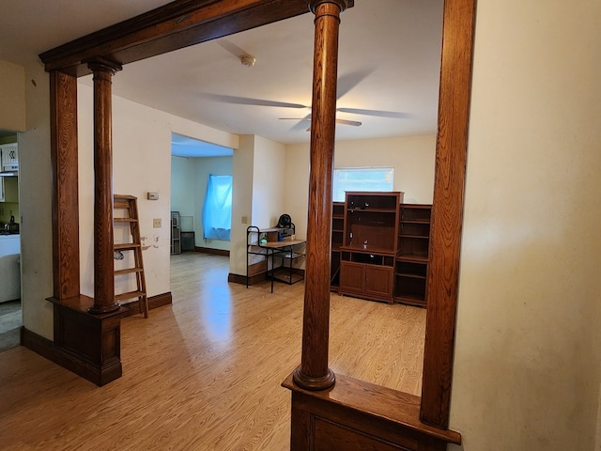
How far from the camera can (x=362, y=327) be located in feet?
11.4

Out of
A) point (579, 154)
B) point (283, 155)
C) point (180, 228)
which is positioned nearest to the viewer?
point (579, 154)

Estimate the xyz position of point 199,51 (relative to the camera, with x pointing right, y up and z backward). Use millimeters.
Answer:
(-757, 1306, -2209)

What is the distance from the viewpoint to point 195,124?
427 centimetres

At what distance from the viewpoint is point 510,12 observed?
1.00 m

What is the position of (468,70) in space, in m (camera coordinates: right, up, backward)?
(0.59, 0.55, -1.04)

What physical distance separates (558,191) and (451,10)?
73 cm

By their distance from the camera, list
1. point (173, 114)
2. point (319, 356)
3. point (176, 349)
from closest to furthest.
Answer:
point (319, 356)
point (176, 349)
point (173, 114)

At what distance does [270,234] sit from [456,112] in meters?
4.44

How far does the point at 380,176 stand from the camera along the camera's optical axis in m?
5.08

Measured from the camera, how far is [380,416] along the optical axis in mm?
1166

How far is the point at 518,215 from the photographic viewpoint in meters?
1.01

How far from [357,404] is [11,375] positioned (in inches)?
109

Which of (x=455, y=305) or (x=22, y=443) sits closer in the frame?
(x=455, y=305)

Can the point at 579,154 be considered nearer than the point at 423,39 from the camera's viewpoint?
Yes

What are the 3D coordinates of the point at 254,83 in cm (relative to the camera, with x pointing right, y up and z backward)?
(-43, 133, -276)

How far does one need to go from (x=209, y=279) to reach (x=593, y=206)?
5.25m

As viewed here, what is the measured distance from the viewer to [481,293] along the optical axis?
3.48ft

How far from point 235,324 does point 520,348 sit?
2946 millimetres

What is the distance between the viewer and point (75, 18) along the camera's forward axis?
1.92m

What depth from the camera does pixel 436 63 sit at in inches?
89.0

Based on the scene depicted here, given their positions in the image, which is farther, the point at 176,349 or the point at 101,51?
the point at 176,349

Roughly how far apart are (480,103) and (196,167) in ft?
26.0
